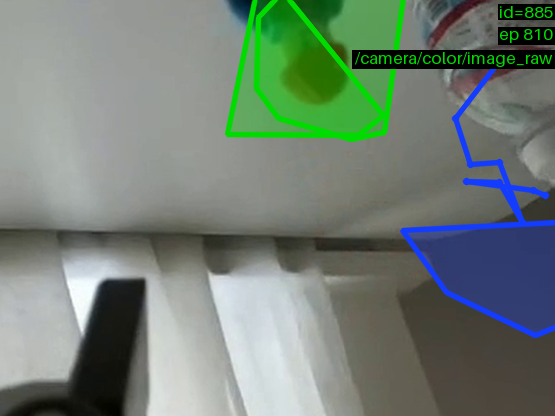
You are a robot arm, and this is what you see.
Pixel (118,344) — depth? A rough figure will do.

About 0.13 meters.

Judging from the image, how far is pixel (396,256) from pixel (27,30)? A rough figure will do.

About 0.54 meters.

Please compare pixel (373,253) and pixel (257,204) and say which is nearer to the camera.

Pixel (257,204).

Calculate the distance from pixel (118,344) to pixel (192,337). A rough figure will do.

About 0.69 meters.

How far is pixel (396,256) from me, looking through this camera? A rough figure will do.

About 1.01 meters.

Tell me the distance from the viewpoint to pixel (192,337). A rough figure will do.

About 0.82 meters.

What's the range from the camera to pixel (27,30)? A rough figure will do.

About 0.55 meters.

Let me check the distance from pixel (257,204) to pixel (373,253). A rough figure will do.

About 0.19 meters.

